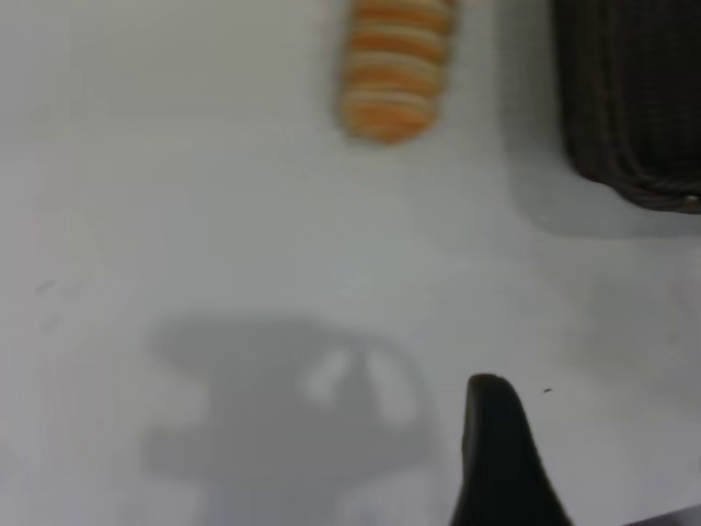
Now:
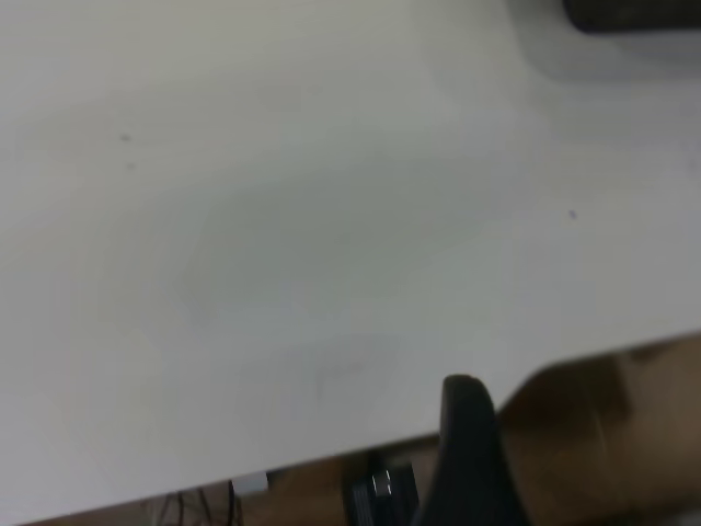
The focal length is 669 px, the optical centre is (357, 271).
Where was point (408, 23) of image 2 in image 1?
[382, 147]
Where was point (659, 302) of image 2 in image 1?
[625, 487]
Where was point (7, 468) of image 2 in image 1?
out of view
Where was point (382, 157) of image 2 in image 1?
[348, 313]
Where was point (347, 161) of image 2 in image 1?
[308, 317]
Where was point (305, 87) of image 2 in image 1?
[261, 222]
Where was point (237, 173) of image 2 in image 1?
[179, 329]
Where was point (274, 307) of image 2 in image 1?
[221, 491]
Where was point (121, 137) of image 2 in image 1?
[36, 279]
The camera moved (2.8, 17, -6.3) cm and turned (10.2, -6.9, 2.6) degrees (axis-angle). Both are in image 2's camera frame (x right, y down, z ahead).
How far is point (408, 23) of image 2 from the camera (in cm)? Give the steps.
Match in image 1: (382, 147)
Lens distortion: small
With the camera's turn undone = (382, 147) rotated by (-10.2, 6.9, -2.6) degrees = (460, 264)
Shift in y = 264 - 23 = 241 px
Pixels from centre = 264 - 271 = -7 px
Depth = (focal length * move down - pixels from centre * move ahead) / shift = (669 * 17 - (-7) * (-6.3)) / 241 = (11373 - 44.1) / 241 = 11328.9 / 241 = 47.0 cm
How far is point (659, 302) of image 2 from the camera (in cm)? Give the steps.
Match in image 1: (625, 487)
Lens distortion: small
With the camera's turn undone = (625, 487) rotated by (-10.2, 6.9, -2.6) degrees = (765, 630)
Shift in y = 630 - 302 = 328 px
Pixels from centre = 630 - 271 = 359 px
Depth = (focal length * move down - pixels from centre * move ahead) / shift = (669 * 17 - 359 * (-6.3)) / 328 = (11373 - (-2261.7)) / 328 = 13634.7 / 328 = 41.6 cm
